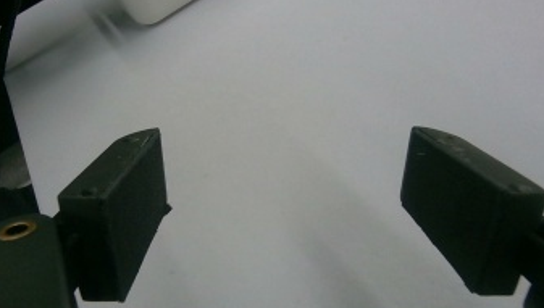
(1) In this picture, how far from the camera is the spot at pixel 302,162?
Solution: 20.5 centimetres
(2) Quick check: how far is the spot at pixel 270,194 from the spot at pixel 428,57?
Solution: 13.8 centimetres
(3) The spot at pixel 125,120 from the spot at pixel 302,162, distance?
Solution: 15.1 centimetres
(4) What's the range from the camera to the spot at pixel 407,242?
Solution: 16.3 centimetres
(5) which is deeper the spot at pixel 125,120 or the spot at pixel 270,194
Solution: The spot at pixel 125,120
